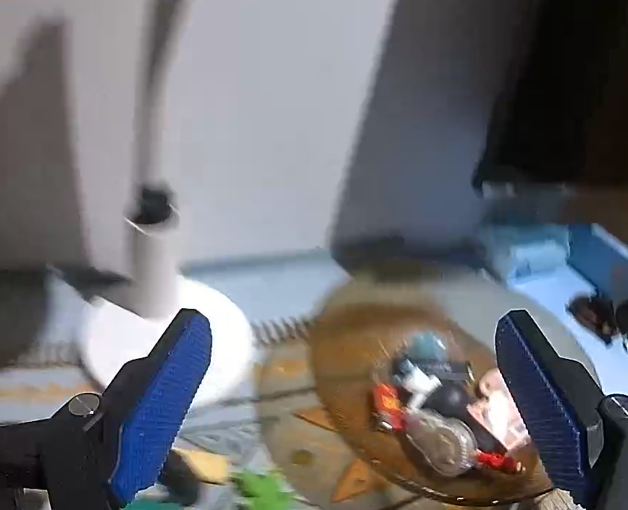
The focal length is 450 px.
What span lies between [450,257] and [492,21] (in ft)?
1.083

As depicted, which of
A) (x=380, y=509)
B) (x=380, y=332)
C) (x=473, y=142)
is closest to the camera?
(x=380, y=509)

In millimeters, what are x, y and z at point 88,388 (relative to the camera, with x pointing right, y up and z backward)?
(-190, -118, -331)

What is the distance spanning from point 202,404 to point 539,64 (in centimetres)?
42.7

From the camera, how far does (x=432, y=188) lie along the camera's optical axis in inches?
21.41

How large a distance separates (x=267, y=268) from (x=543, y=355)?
0.427m

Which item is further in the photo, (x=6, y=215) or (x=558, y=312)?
(x=558, y=312)

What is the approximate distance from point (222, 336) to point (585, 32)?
0.467 m

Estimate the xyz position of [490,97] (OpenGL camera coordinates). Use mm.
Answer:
(216, 190, -489)

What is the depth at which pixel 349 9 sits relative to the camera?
1.193ft

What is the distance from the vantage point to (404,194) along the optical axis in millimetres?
531

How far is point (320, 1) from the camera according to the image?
0.349 metres

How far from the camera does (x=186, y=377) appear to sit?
0.339 feet

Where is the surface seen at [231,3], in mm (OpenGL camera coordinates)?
(-73, 206, -324)

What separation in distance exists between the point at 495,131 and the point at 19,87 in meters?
0.438

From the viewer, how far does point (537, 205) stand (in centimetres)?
66.2

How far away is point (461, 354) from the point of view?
17.67 inches

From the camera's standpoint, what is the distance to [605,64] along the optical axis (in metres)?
0.383

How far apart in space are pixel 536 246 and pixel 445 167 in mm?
193

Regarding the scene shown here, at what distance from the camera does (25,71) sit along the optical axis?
11.41 inches

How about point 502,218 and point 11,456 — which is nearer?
point 11,456

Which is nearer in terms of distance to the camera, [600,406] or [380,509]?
[600,406]

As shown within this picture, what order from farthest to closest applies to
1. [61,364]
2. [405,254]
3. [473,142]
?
[405,254]
[473,142]
[61,364]
